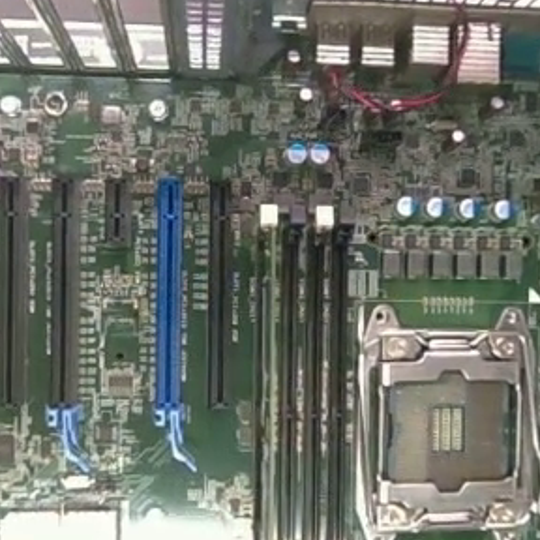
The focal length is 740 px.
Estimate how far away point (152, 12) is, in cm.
23.3
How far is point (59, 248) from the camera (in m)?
0.292
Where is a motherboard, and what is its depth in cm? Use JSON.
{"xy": [195, 321], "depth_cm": 30.2}
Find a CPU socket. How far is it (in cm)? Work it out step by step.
Position in the image: (450, 462)
Edge pixels: (450, 330), (450, 529)
Span in the image = 529 - 330 = 199 px
Actual span ≈ 8.3 cm
Depth = focal length · actual span / span in the image = 740 · 8.3 / 199 = 30.9 cm
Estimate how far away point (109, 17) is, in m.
0.240
